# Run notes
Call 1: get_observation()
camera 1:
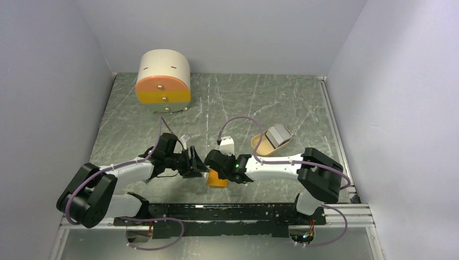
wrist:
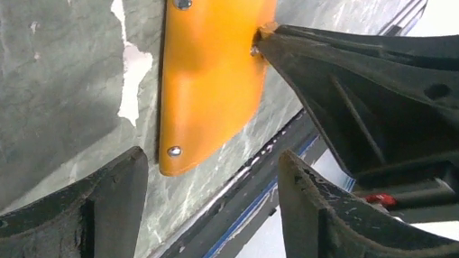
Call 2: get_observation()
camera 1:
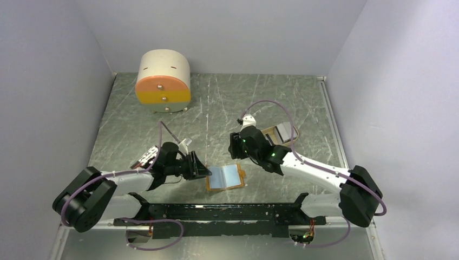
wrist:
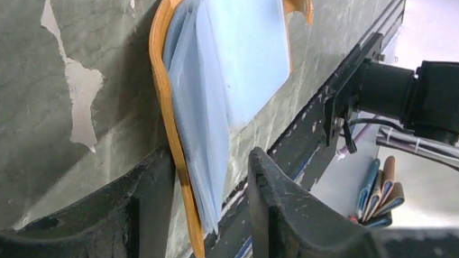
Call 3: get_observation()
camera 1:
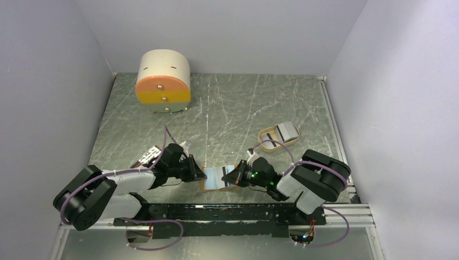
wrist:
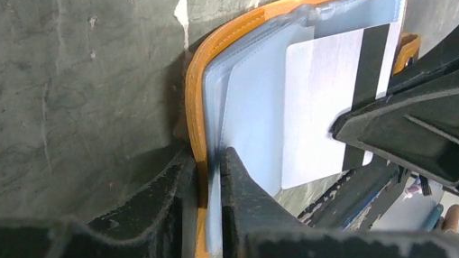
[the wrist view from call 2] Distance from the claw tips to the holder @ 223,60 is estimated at 0.068 m.
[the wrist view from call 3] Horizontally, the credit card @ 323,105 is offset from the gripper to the right.
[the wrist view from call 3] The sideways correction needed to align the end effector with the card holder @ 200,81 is 0.003 m left.
